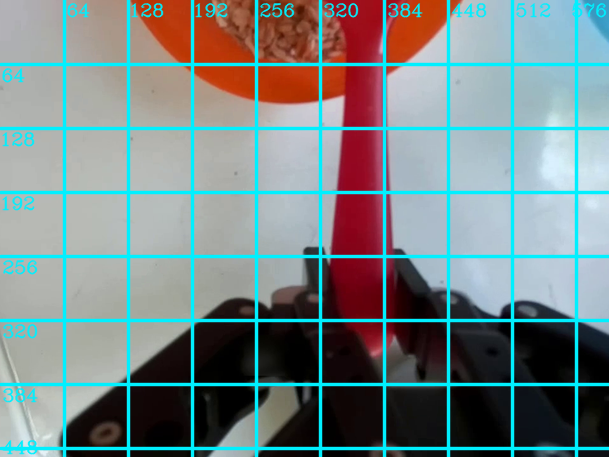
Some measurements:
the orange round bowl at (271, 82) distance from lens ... 196 mm
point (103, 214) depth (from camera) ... 235 mm
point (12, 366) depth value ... 282 mm
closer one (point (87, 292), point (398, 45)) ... point (398, 45)
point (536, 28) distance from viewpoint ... 192 mm
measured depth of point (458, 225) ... 224 mm
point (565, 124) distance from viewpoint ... 205 mm
